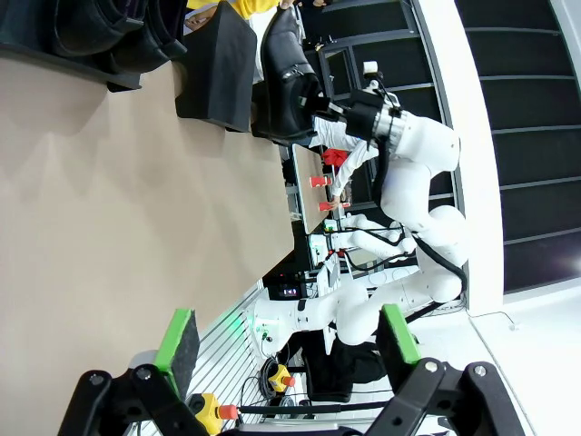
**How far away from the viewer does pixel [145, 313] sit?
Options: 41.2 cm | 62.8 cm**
41.2 cm

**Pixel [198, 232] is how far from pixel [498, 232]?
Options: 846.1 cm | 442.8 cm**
442.8 cm

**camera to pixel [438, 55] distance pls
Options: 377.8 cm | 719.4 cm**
377.8 cm

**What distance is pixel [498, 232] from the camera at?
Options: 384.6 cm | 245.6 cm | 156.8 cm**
384.6 cm

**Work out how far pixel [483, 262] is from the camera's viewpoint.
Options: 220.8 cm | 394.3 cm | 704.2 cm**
394.3 cm

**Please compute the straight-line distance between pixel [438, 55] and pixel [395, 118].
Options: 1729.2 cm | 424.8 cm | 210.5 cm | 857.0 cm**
424.8 cm

